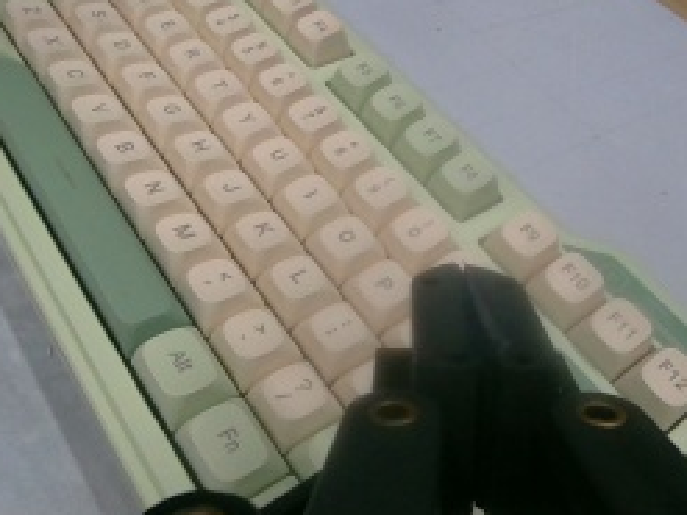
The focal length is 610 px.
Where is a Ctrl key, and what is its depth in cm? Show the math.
Position in the image: (235, 460)
Opposite edges: (207, 412), (255, 493)
Size in the image = sqrt((255 - 207)^2 + (493 - 412)^2) = 94 px
True size ≈ 2.1 cm
Distance from the camera = focal length * true size / size in the image = 610 * 2.1 / 94 = 13.6 cm
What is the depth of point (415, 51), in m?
0.295
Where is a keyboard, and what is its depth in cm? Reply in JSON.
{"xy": [229, 182], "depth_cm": 17.8}
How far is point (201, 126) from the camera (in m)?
0.191
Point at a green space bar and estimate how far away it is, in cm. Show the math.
Position in the image: (137, 307)
Opposite edges: (45, 214), (99, 181)
Size in the image = sqrt((99 - 45)^2 + (214 - 181)^2) = 63 px
True size ≈ 1.7 cm
Distance from the camera = focal length * true size / size in the image = 610 * 1.7 / 63 = 16.5 cm
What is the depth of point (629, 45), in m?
0.344
